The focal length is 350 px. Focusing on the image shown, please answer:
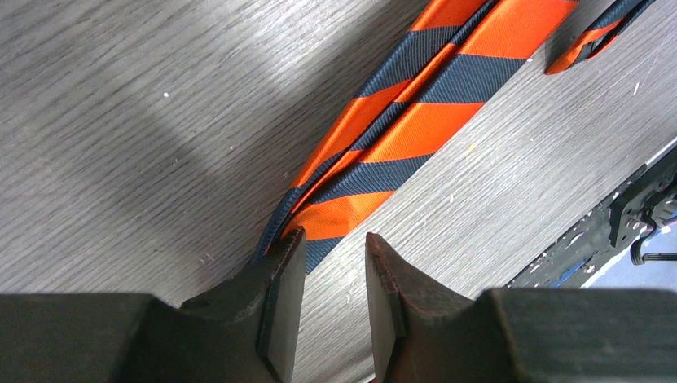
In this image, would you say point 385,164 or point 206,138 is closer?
point 206,138

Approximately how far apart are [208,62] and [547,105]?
17.9 cm

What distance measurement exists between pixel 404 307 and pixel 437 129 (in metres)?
0.099

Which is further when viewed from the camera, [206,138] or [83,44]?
[206,138]

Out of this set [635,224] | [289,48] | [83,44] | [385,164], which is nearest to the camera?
[83,44]

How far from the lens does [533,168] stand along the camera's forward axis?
217mm

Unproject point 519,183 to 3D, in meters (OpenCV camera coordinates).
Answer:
(0.112, -0.005, 0.217)

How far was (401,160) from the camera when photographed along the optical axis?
0.487 ft

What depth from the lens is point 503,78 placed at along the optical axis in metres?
0.154

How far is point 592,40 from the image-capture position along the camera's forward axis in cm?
17.1

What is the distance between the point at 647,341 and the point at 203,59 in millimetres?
112

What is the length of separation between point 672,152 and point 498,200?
0.223m

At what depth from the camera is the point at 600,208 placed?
0.296 metres

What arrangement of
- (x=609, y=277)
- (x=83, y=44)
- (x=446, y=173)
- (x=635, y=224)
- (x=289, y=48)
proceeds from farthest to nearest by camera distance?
(x=609, y=277) → (x=635, y=224) → (x=446, y=173) → (x=289, y=48) → (x=83, y=44)

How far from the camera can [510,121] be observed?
185mm

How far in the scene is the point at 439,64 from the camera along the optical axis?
13.5 centimetres

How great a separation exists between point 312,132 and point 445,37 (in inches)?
2.43

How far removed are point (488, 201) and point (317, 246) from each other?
11.5 centimetres

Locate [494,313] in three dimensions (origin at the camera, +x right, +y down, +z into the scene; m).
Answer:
(0.015, 0.012, 0.033)

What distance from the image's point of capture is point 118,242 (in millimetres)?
116

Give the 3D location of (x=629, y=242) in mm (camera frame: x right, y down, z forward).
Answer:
(289, 51, 345)

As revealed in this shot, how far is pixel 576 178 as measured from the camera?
250mm

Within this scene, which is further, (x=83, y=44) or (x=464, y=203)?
(x=464, y=203)
